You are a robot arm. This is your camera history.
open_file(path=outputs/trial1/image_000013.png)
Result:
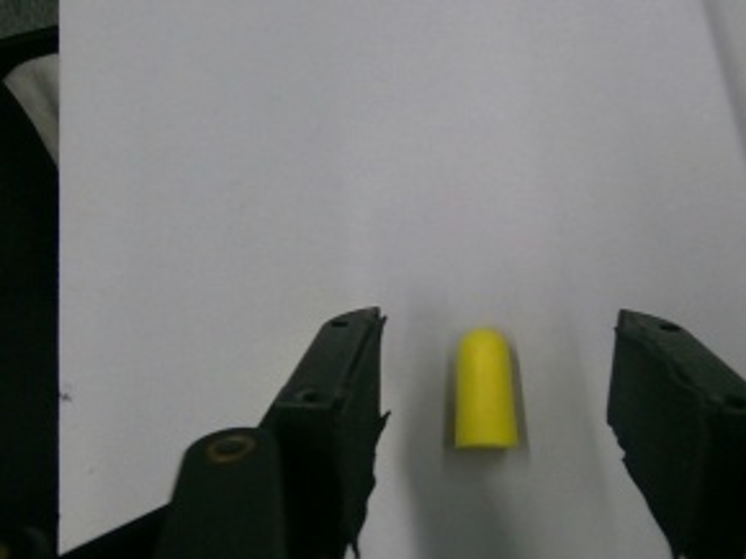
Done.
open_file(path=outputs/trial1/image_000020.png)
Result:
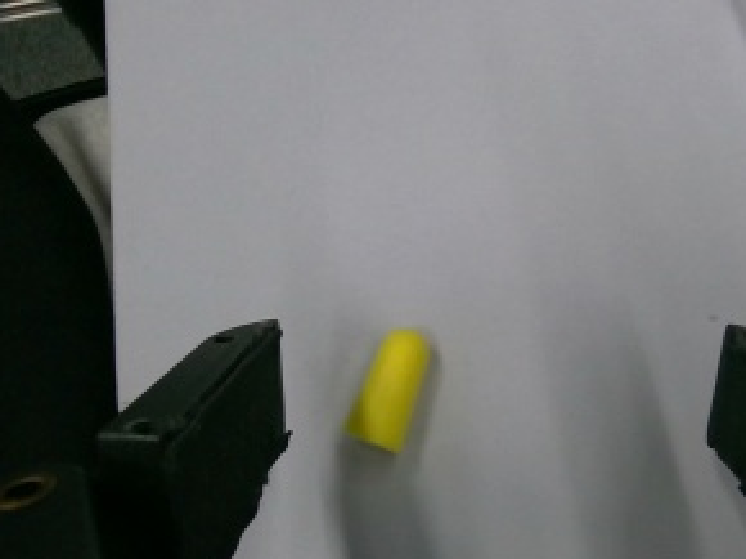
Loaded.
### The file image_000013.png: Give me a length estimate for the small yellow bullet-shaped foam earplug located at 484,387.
~1 in

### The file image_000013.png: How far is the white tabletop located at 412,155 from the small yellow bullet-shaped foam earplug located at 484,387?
~2 in

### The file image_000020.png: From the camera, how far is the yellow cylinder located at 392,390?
~4 in

